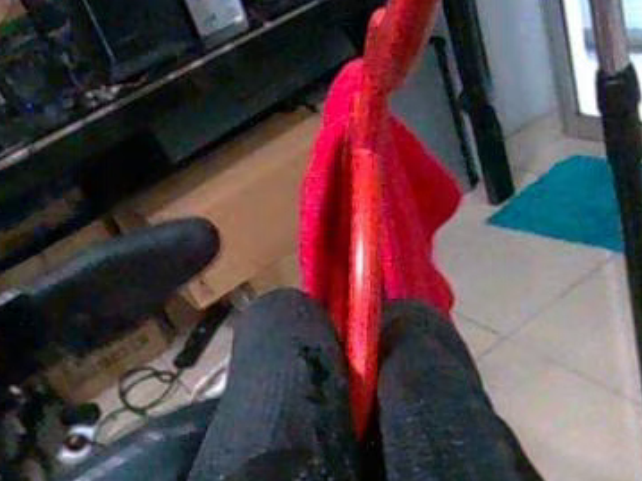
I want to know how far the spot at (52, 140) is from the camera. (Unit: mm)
1132 mm.
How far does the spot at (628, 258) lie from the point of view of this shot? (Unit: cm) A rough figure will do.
63 cm.
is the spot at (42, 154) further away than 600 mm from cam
Yes.
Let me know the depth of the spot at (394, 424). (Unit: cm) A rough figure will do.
7 cm.
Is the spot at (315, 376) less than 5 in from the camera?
Yes.
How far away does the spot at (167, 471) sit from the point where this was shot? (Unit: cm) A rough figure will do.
13 cm.
